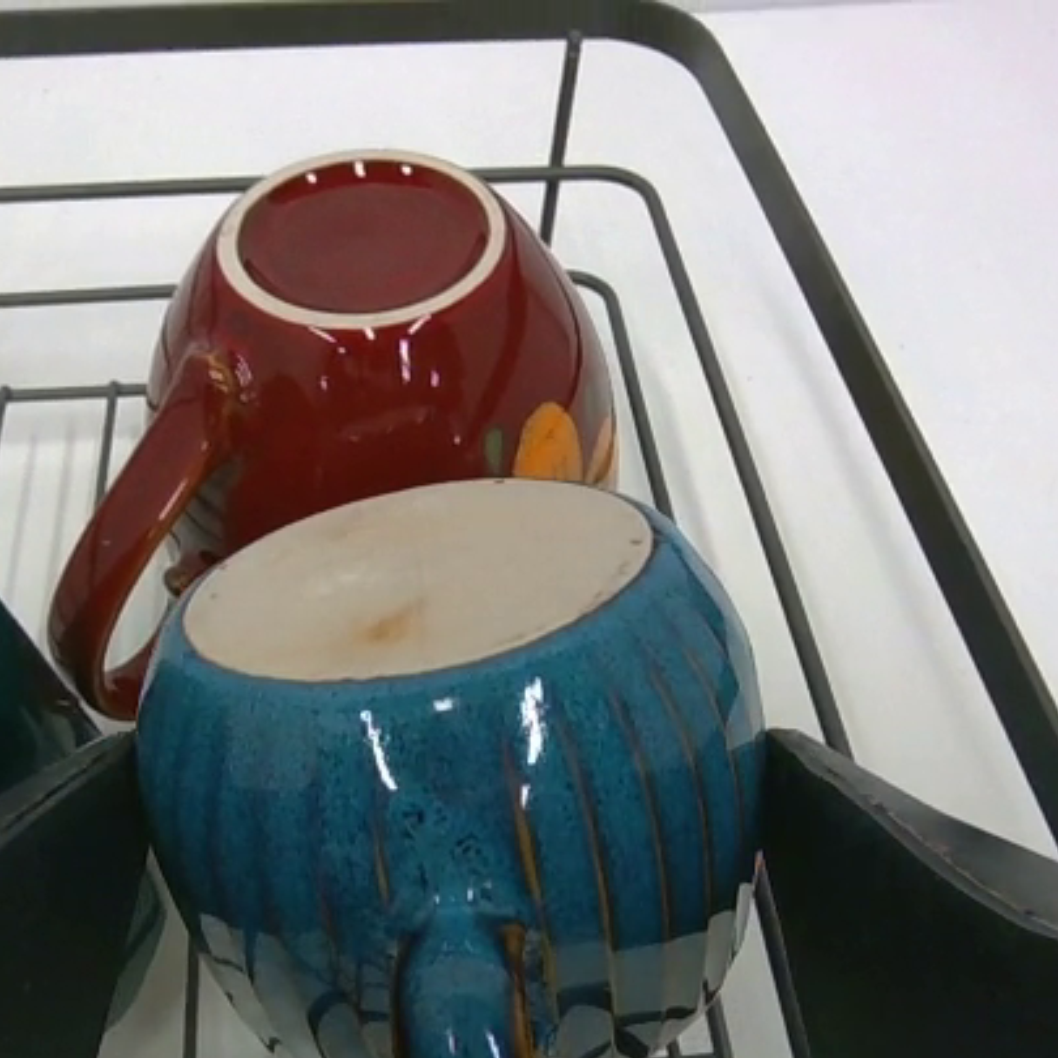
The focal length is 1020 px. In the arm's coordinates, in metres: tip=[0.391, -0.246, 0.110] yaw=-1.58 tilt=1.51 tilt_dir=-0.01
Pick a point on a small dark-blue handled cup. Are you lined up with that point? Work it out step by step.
Small dark-blue handled cup: at (450, 719)
Where the gripper would land if lowered straight down: (450, 759)
Error right in the picture ≈ -0.001 m
Error up in the picture ≈ -0.017 m (as if seen from straight overhead; perspective puts the point's pixel above the landing spot)
Picture right, in the arm's axes = (cos(yaw), sin(yaw)) = (cos(-1.58), sin(-1.58)) = (-0.009, -1.000)
Picture up, in the arm's axes = (-sin(yaw), cos(yaw)) = (1.000, -0.009)
Move = error right · picture right + error up · picture up = -0.001 · (-0.009, -1.000) + (-0.017) · (1.000, -0.009) = (-0.017, 0.001) m
New position = tip + move = (0.391, -0.246) + (-0.017, 0.001) = (0.374, -0.245) m
Distance to move = √((-0.017)² + 0.001²) = 0.017 m
Lined up (within 0.02 m)? 0.017 < 0.02, so yes
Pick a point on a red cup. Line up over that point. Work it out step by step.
Red cup: at (369, 338)
Where the gripper would land if lowered straight down: (450, 759)
Error right in the picture ≈ -0.016 m
Error up in the picture ≈ 0.076 m
Picture right, in the arm's axes = (cos(yaw), sin(yaw)) = (cos(-1.58), sin(-1.58)) = (-0.009, -1.000)
Picture up, in the arm's axes = (-sin(yaw), cos(yaw)) = (1.000, -0.009)
Move = error right · picture right + error up · picture up = -0.016 · (-0.009, -1.000) + 0.076 · (1.000, -0.009) = (0.076, 0.015) m
New position = tip + move = (0.391, -0.246) + (0.076, 0.015) = (0.467, -0.231) m
Distance to move = √(0.076² + 0.015²) = 0.077 m
Lined up before the move (within 0.02 m)? 0.077 ≥ 0.02, so no
